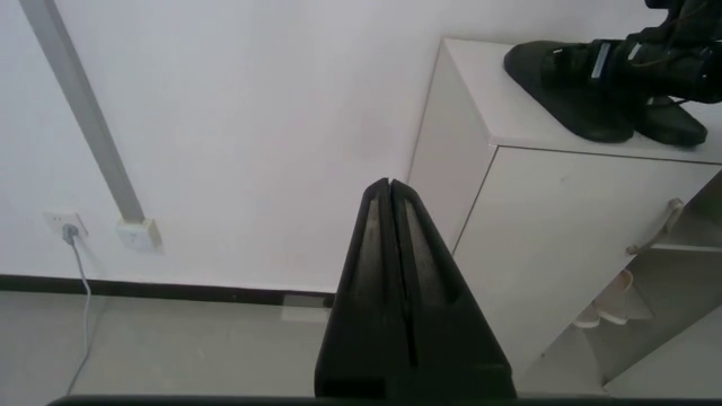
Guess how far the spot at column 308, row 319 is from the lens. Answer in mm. 1035 mm
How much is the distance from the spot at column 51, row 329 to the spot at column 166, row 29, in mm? 868 mm
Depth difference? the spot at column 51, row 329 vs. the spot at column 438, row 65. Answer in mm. 390 mm
